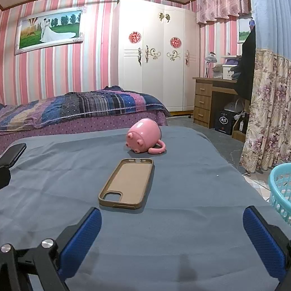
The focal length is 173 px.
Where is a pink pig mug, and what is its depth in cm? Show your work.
Position in the image: (144, 136)
Endpoints: (126, 144), (161, 133)
Size in the image = √((161 − 126)² + (144 − 133)²) = 37 px
Physical size ≈ 9.5 cm
Depth = focal length × physical size ÷ size in the image = 173 × 9.5 ÷ 37 = 44.4 cm
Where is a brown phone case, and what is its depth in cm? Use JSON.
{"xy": [128, 181], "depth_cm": 31.5}
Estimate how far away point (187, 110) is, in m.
3.243
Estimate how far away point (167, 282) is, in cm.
14.9
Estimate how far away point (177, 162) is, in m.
0.390
